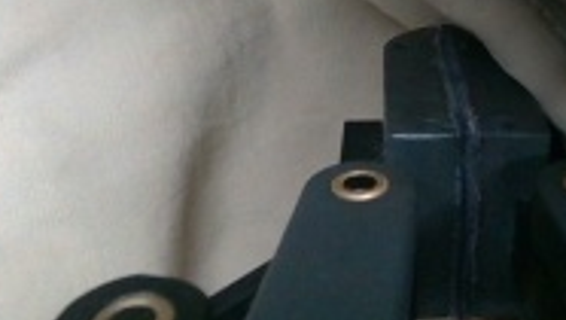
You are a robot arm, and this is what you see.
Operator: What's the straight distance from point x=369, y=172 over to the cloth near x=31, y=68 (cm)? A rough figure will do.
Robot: ~10 centimeters.
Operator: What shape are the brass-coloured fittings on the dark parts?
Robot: Round rings
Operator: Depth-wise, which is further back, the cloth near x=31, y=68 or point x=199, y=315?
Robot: The cloth near x=31, y=68.
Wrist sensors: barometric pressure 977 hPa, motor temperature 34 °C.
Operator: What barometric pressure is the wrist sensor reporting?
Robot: The barometric pressure is 977 hPa.
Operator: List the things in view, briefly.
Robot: Pale beige fabric, dark gripper parts with metal rings
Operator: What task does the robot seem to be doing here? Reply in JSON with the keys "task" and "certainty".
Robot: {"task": "handling or reaching into soft material", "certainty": "low"}
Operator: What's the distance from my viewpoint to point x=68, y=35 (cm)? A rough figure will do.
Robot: ~16 centimeters.
